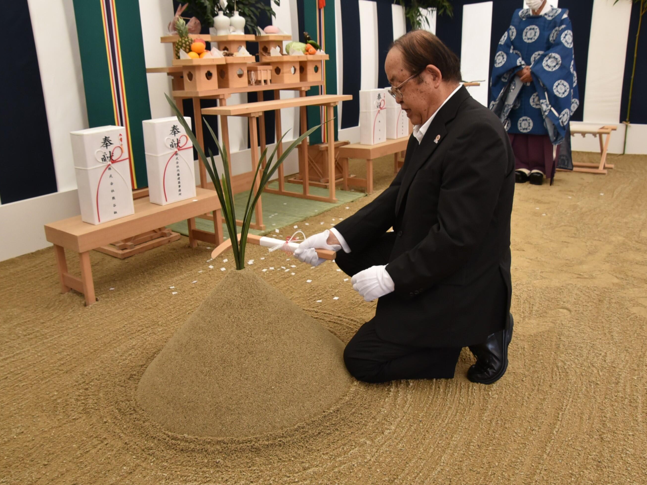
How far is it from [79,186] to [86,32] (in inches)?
44.7

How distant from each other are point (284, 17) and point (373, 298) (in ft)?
11.0

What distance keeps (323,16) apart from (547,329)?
3.51 metres

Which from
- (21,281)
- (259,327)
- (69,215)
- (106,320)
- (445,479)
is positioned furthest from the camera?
(69,215)

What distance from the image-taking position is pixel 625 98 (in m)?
5.14

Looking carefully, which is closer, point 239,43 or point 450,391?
point 450,391

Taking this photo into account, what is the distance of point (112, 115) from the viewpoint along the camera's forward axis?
3211 millimetres

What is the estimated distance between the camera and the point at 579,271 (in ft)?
8.57

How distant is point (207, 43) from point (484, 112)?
265 centimetres

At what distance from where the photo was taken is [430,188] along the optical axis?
5.27ft

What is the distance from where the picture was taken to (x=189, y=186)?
2.80 metres

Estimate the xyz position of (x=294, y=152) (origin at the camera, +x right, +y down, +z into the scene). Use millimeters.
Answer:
(-239, -735, 4596)

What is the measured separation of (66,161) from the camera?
3.12m

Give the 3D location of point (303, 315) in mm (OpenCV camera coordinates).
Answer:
(-64, 231, 1766)

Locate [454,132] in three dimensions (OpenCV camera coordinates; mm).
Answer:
(364, -305, 1562)

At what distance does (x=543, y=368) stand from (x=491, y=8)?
4704mm

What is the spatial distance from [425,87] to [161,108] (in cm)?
237

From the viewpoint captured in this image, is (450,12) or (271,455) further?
(450,12)

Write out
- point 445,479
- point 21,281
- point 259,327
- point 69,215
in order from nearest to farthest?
point 445,479 → point 259,327 → point 21,281 → point 69,215

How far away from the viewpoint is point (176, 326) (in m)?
2.14

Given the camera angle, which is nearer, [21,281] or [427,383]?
[427,383]

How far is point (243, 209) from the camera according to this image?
3.70m

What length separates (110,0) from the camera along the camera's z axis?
3106 millimetres
